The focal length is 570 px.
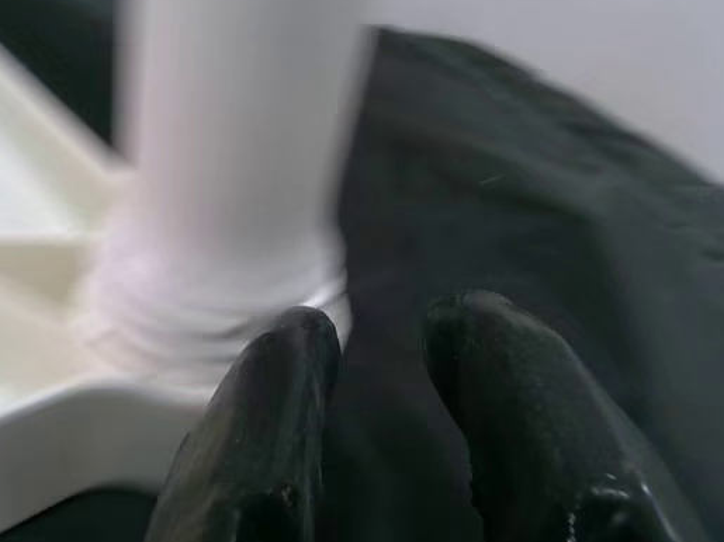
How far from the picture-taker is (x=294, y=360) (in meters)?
0.07

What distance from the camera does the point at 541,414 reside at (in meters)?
0.07

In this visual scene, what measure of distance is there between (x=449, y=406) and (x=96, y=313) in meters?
0.06

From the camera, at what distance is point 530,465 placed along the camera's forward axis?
0.206 feet

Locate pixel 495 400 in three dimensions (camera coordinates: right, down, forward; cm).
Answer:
(1.6, 1.6, 7.1)

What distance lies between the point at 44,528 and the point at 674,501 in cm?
9.0

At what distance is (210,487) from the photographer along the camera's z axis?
0.06m

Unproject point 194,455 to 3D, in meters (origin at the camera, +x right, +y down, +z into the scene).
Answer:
(-0.019, 0.021, 0.064)

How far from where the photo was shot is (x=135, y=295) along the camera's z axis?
0.10 metres

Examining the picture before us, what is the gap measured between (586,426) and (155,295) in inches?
2.73

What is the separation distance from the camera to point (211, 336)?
9.7 cm

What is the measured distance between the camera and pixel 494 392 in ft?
0.23

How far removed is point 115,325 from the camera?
0.321ft

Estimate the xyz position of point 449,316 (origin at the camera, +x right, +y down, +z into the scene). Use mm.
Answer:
(14, 7, 91)

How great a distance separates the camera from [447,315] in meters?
0.09

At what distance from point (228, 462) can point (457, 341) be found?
3.9 centimetres
